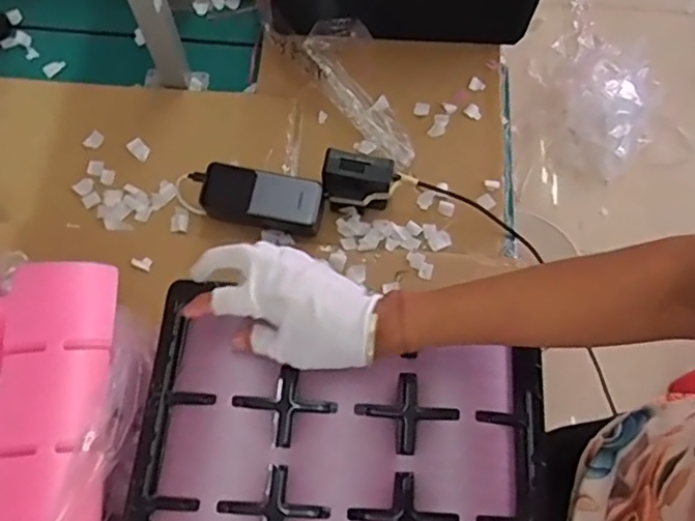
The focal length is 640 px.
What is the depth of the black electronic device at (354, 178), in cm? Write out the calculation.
Endpoints: (321, 179), (396, 179)
Actual size ≈ 8.6 cm
Apparent size = 396 - 321 = 75 px
Distance from the camera = focal length · actual size / apparent size = 640 · 8.6 / 75 = 73.4 cm
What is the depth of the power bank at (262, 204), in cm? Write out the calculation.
Endpoints: (201, 188), (322, 211)
Actual size ≈ 13.9 cm
Apparent size = √((322 - 201)² + (211 - 188)²) = 123 px
Distance from the camera = focal length · actual size / apparent size = 640 · 13.9 / 123 = 72.3 cm
